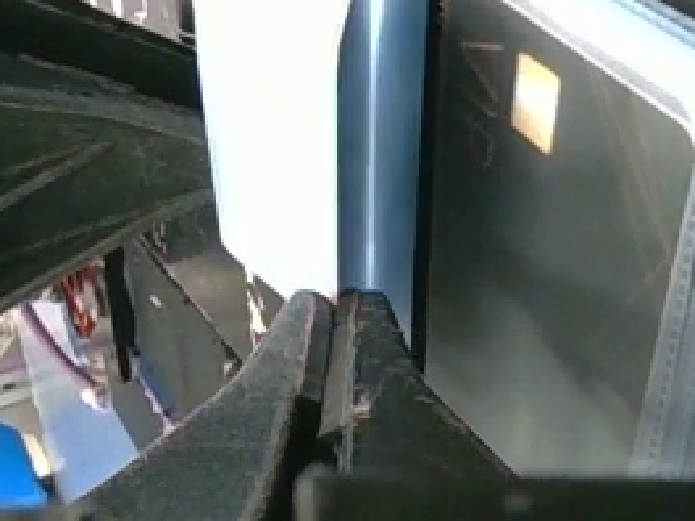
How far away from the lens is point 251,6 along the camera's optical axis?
18.8 cm

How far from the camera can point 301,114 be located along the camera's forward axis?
182 mm

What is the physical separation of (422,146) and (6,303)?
0.116 meters

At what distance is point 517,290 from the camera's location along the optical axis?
0.529ft

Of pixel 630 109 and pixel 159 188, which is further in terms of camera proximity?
pixel 159 188

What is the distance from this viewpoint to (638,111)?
0.410ft

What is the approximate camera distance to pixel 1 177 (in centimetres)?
23.2

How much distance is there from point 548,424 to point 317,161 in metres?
0.055

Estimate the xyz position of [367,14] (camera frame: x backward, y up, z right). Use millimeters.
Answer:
(-161, 35, 3)

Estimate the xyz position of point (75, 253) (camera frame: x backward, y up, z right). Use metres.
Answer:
(-0.248, 0.002, -0.058)

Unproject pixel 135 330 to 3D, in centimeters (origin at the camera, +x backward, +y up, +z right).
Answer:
(-48.7, -2.8, -8.9)

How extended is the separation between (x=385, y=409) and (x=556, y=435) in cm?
6.8

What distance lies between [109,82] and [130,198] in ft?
0.088

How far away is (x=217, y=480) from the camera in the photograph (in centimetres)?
8.6

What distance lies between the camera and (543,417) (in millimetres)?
165

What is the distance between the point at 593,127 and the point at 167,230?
26.3cm

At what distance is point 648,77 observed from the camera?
0.401 ft

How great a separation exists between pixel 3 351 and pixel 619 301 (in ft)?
2.696

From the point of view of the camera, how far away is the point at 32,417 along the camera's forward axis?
36.47 inches
